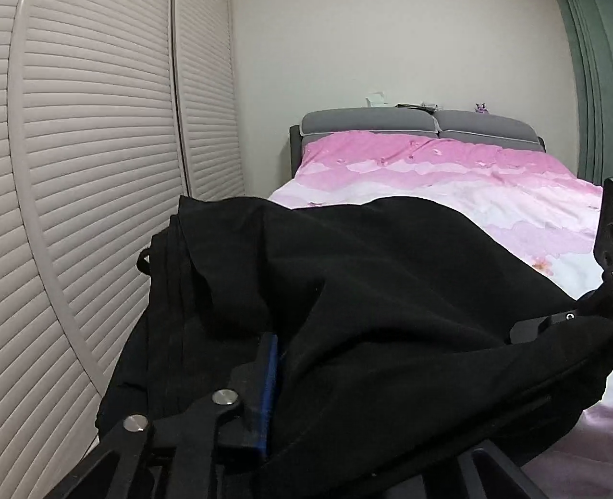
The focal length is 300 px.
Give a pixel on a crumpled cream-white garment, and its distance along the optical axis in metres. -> This image doesn't seem to have a crumpled cream-white garment in it.
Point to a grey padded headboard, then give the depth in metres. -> <420, 121>, 1.7 m
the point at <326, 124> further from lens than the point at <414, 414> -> yes
